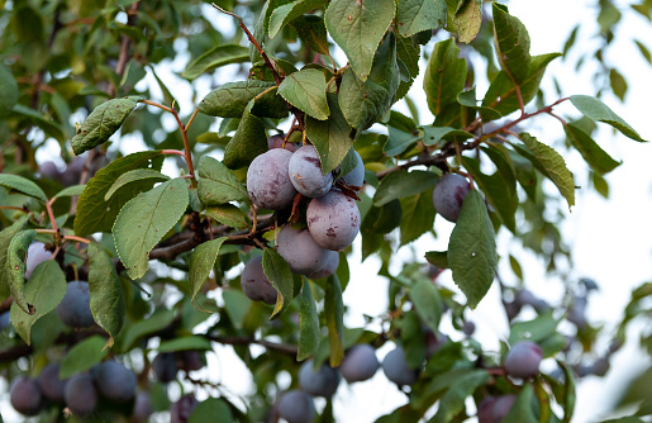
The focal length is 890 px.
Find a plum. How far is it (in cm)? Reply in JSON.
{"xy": [271, 180], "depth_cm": 42.6}
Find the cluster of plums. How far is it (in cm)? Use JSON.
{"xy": [319, 213], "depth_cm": 42.9}
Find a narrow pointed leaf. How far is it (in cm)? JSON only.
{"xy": [472, 250], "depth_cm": 49.0}
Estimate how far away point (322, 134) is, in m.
0.421
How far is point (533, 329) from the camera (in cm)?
72.0
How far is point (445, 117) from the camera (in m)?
0.556
